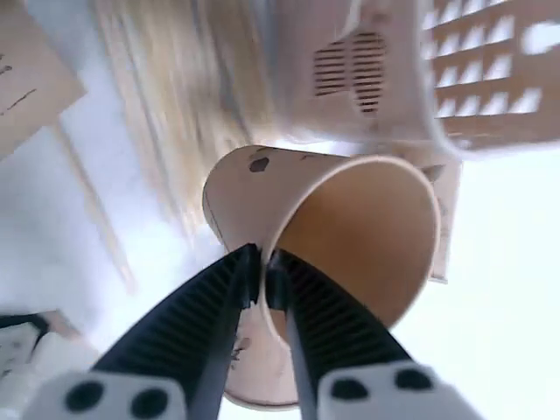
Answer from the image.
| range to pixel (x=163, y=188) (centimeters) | 25.2 |
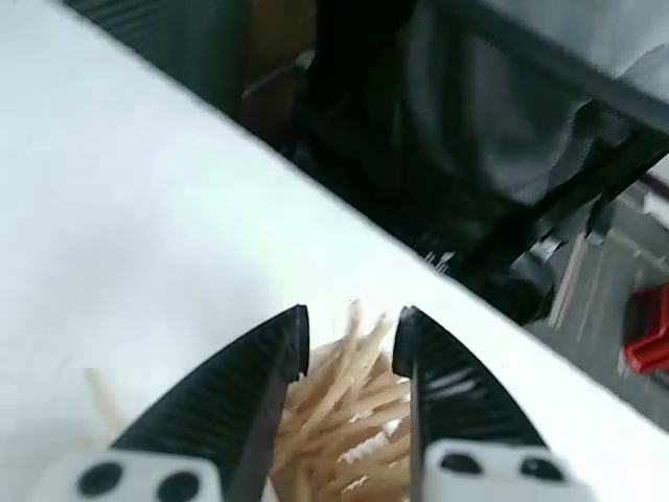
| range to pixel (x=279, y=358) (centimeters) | 11.2 |
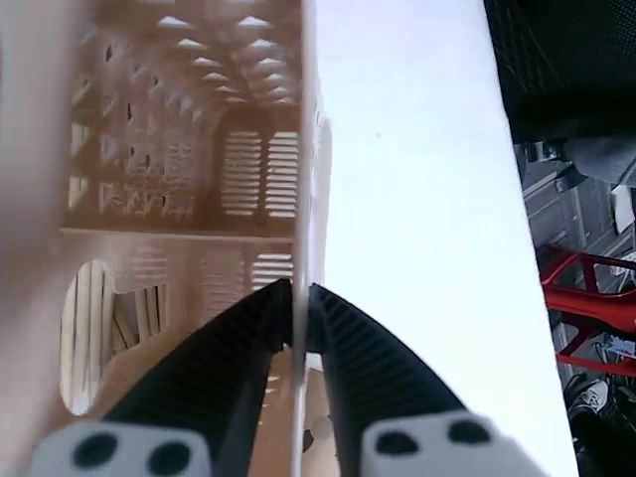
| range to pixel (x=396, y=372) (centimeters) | 9.6 |
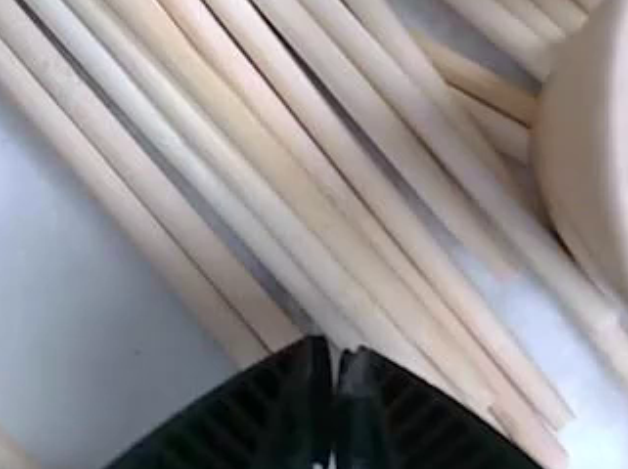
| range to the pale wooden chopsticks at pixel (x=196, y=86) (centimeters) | 15.5 |
